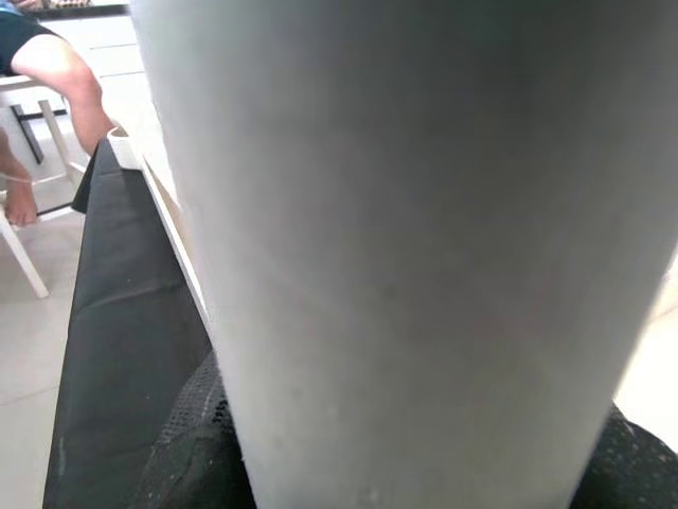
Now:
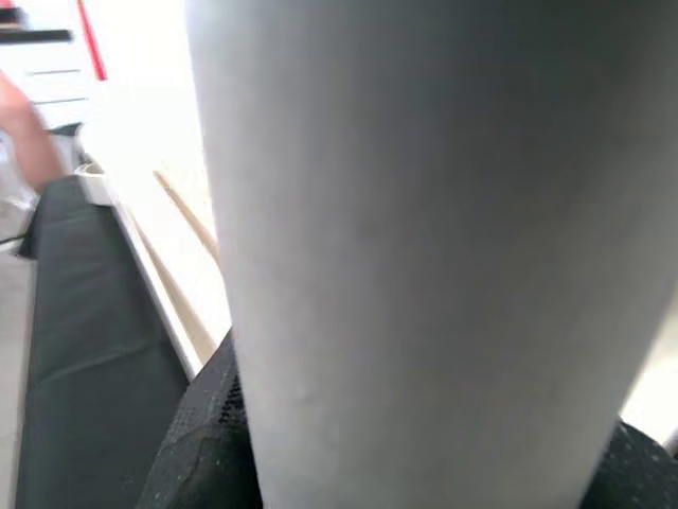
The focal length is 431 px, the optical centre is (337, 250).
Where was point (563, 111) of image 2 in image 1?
out of view
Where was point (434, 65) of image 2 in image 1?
out of view
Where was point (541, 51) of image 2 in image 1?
out of view
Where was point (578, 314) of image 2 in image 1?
out of view
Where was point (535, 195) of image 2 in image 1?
out of view
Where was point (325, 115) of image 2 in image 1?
out of view
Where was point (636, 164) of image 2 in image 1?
out of view
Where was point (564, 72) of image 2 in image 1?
out of view
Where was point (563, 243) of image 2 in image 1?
out of view
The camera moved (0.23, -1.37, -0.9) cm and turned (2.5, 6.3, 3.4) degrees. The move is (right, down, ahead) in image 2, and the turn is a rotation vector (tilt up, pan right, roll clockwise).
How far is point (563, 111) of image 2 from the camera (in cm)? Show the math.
In image 1: out of view, so can't triangulate
Depth ≈ 4.0 cm
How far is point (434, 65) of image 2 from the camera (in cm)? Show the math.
In image 1: out of view, so can't triangulate
Depth ≈ 3.9 cm
